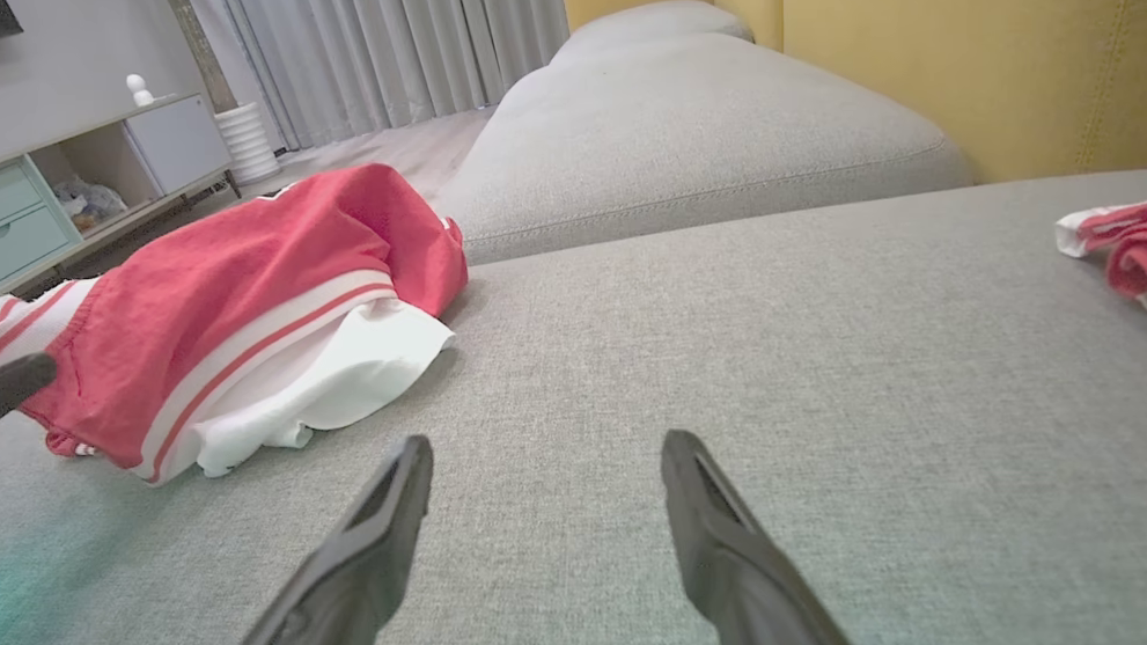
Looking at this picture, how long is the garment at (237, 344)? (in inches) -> 7.8
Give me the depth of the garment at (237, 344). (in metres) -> 0.245
